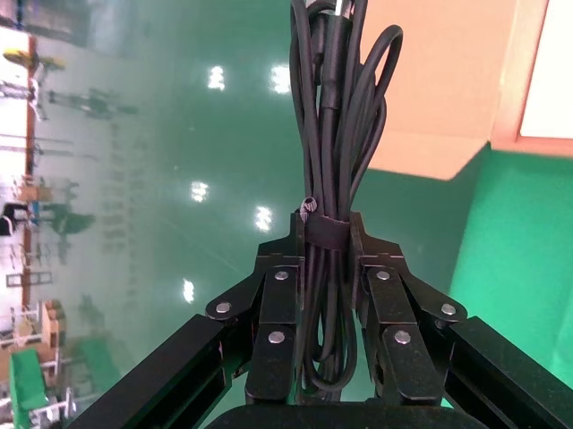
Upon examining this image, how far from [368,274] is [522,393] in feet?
0.169

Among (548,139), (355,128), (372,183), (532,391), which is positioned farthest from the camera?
(372,183)

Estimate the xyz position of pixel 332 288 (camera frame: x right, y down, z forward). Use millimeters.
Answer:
(18, 29, 151)

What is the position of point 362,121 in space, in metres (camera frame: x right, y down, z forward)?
(0.028, -0.034, 0.143)

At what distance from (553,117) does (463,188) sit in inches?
4.17

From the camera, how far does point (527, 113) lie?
1.187 feet

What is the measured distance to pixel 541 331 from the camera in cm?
36.3

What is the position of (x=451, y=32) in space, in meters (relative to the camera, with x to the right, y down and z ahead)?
(0.173, -0.190, 0.399)

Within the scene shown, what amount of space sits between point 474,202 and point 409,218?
0.080 m

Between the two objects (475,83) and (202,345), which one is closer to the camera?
(202,345)

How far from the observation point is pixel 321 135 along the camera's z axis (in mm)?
143

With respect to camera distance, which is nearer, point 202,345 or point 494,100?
point 202,345

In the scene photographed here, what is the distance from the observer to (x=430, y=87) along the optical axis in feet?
1.387

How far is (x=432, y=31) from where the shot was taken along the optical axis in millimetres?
413

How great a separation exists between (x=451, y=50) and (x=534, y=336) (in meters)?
0.303

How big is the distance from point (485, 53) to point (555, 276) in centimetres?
22.8

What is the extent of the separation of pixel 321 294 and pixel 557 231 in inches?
12.22

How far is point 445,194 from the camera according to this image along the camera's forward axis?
428 mm

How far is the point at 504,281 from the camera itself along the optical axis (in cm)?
38.7

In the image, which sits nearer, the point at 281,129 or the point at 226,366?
the point at 226,366

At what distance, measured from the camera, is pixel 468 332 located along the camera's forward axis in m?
0.097

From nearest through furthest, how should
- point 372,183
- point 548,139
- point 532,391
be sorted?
point 532,391
point 548,139
point 372,183

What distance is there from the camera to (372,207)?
50.6 cm
